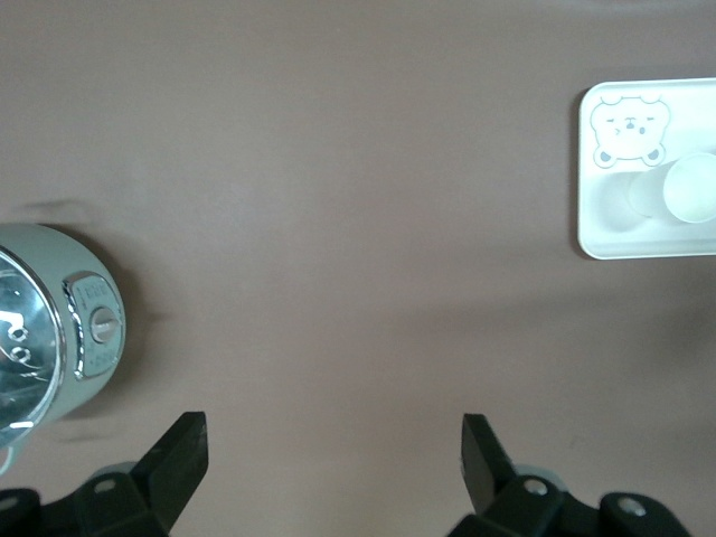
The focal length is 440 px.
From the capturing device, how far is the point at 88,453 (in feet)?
1.945

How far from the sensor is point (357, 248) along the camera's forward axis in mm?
566

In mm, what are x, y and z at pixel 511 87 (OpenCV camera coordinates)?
(190, -235, 546)

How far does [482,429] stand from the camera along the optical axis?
0.442 feet

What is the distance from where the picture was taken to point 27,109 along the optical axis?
1.784 ft

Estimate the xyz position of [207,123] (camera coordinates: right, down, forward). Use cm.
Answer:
(-19.5, -19.0, 54.7)

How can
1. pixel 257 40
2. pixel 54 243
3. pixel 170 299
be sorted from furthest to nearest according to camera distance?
pixel 170 299 > pixel 257 40 > pixel 54 243

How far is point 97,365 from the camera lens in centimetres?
48.9

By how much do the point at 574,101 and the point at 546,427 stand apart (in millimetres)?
435

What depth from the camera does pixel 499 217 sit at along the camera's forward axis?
0.563 metres

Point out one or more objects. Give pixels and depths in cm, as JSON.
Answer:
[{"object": "tray", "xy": [627, 239], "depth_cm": 56.5}]

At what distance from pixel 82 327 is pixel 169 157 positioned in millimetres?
232

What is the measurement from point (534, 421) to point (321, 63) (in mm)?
550

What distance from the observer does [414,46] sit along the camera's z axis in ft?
1.770

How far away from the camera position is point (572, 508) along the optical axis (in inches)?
4.04

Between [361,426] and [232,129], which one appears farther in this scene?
[361,426]

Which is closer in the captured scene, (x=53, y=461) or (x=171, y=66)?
(x=171, y=66)

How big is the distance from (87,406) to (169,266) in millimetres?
226
